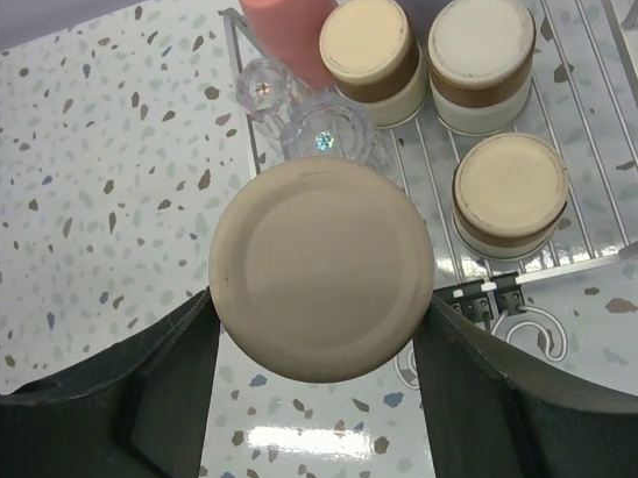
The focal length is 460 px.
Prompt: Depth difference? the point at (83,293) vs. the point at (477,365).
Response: 47 cm.

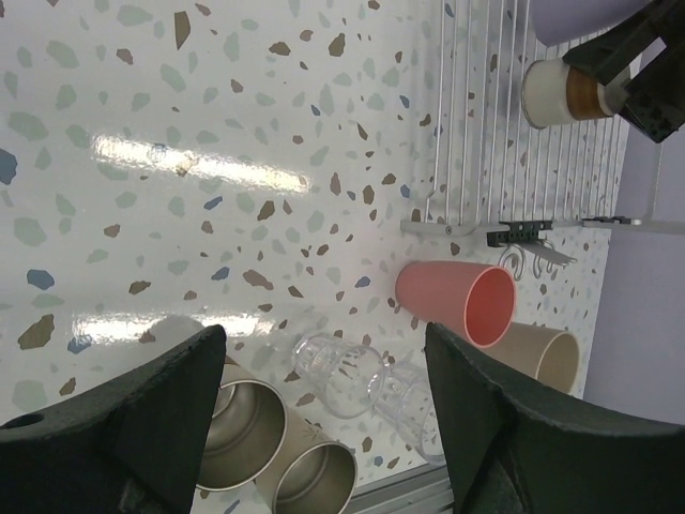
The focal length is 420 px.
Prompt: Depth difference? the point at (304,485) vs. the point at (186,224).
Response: 5 cm.

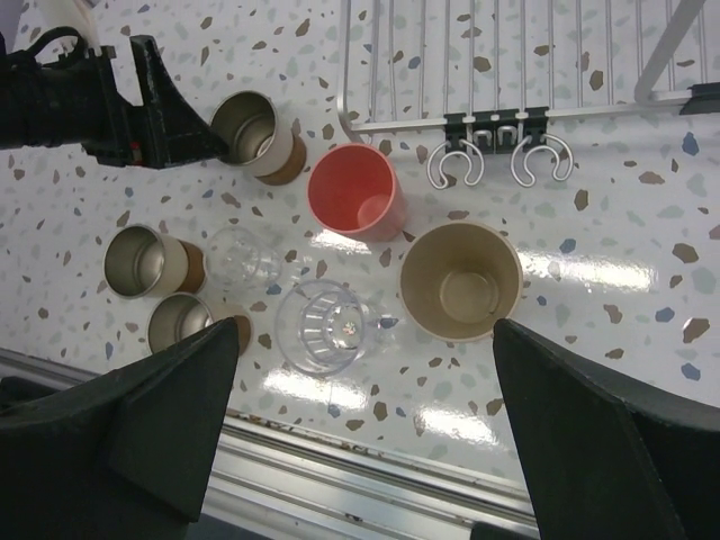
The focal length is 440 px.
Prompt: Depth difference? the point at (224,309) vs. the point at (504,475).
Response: 8 cm.

